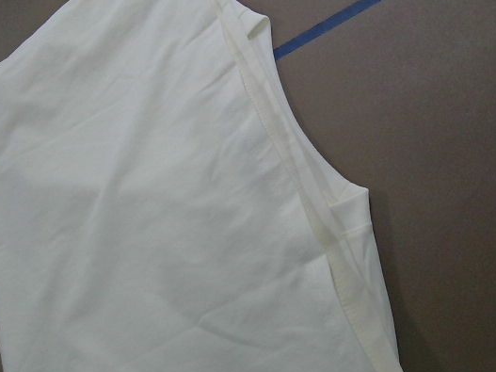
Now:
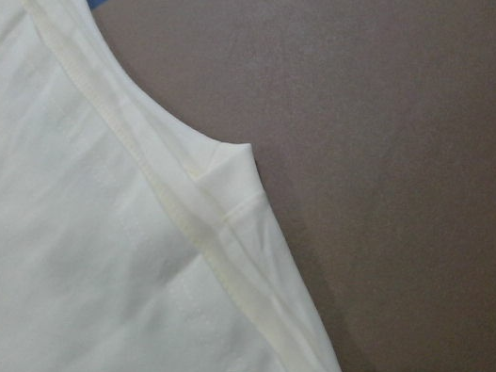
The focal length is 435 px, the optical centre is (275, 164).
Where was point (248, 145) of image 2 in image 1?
[367, 190]
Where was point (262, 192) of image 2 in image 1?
[370, 224]
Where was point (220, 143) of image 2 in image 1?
[350, 183]
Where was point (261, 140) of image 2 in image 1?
[376, 186]
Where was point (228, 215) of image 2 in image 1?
[346, 232]
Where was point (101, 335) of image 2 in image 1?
[264, 283]
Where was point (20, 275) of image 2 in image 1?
[222, 237]
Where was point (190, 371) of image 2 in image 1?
[311, 316]
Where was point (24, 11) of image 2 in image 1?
[233, 60]
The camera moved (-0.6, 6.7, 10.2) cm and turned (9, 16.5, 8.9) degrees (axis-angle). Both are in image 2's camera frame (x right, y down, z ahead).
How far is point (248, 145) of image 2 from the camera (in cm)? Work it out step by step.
In image 1: (367, 190)
Lens distortion: small
Corrected for the turn = (367, 190) rotated by (-9, -16.5, -8.9) degrees = (249, 254)
Disparity in y = 254 - 145 = 109 px
Pixels from centre = 254 - 164 = 90 px
Depth = (focal length × move down - pixels from centre × move ahead) / disparity = (435 × 6.7 - 90 × 10.2) / 109 = (2914.5 - 918) / 109 = 1996.5 / 109 = 18.3 cm
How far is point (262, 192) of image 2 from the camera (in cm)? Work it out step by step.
In image 1: (370, 224)
Lens distortion: small
Corrected for the turn = (370, 224) rotated by (-9, -16.5, -8.9) degrees = (258, 288)
Disparity in y = 288 - 192 = 96 px
Pixels from centre = 288 - 164 = 124 px
Depth = (focal length × move down - pixels from centre × move ahead) / disparity = (435 × 6.7 - 124 × 10.2) / 96 = (2914.5 - 1264.8) / 96 = 1649.7 / 96 = 17.2 cm
